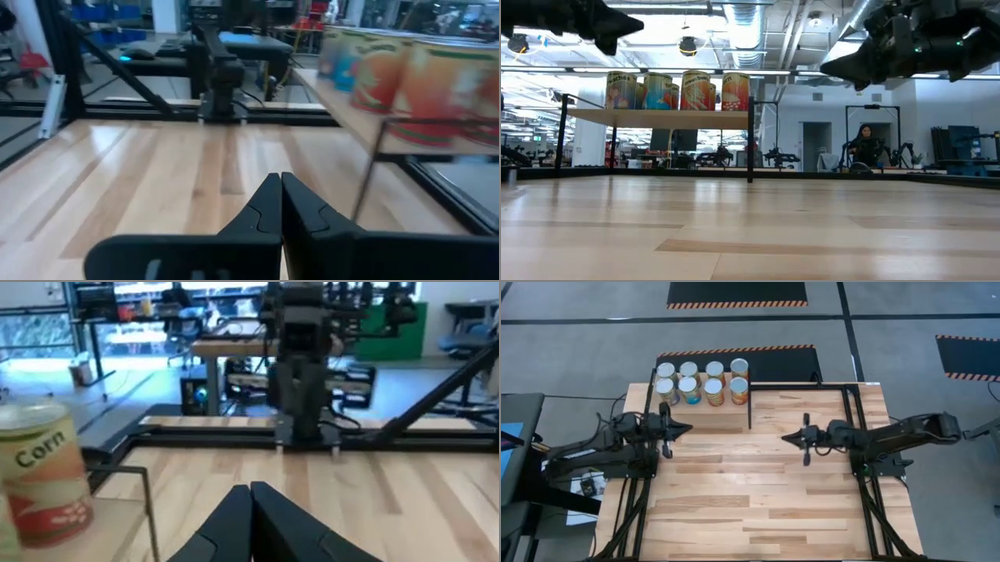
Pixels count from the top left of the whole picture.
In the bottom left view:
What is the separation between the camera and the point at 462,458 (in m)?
0.744

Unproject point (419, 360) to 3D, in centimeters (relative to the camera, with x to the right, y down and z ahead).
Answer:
(199.3, -73.0, 480.1)

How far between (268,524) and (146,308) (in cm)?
416.6

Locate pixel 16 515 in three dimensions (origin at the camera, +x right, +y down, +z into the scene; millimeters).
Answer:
(-170, 69, 263)

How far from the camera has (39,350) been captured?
4458 millimetres

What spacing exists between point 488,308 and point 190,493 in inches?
196.46

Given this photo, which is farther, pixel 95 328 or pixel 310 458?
pixel 95 328

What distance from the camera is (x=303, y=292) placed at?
1.679 ft

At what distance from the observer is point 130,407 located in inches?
138.71

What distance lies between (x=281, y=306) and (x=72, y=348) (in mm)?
4532

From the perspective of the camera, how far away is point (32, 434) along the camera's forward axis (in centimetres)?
24.8

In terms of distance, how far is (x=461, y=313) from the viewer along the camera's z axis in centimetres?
476.4

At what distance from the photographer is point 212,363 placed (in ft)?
6.862

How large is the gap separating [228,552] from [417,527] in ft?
1.800

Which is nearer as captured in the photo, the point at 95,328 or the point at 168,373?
the point at 95,328

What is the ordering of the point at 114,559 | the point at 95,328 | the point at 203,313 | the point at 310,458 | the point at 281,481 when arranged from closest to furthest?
the point at 114,559
the point at 281,481
the point at 310,458
the point at 203,313
the point at 95,328

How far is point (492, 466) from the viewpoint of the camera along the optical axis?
0.708 meters
